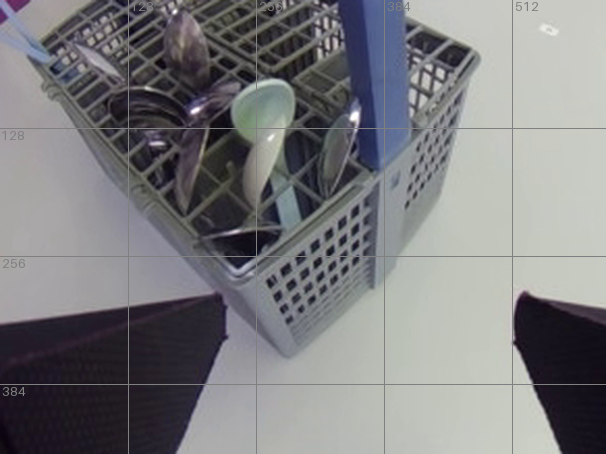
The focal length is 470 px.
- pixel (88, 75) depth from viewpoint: 0.216 m.
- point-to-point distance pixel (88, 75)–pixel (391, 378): 0.224 m.
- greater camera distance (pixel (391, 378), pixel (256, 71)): Pixel (391, 378).
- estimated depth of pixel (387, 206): 0.191 m.
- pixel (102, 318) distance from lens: 0.076 m.
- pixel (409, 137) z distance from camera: 0.167 m.
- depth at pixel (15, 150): 0.369 m.
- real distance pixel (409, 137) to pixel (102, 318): 0.127 m.
